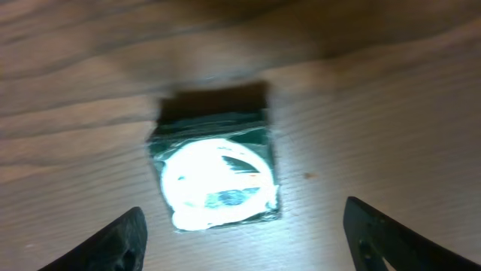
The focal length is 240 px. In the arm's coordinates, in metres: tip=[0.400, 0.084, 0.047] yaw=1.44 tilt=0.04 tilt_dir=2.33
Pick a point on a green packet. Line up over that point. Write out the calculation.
Green packet: pixel (211, 149)
Going straight down, the gripper lands at: (236, 183)
Offset right in the image ≈ -0.013 m
Offset up in the image ≈ 0.019 m
Image right, in the arm's axes = (cos(yaw), sin(yaw)) = (cos(1.44), sin(1.44)) = (0.130, 0.991)
Image up, in the arm's axes = (-sin(yaw), cos(yaw)) = (-0.991, 0.130)
Move = offset right × image right + offset up × image up = -0.013 × (0.130, 0.991) + 0.019 × (-0.991, 0.130) = (-0.021, -0.010) m
Target = tip + move = (0.400, 0.084) + (-0.021, -0.010) = (0.379, 0.074) m
Length of the move = √((-0.021)² + (-0.010)²) = 0.023 m
Already lined up (within 0.02 m)? 0.023 ≥ 0.02, so no
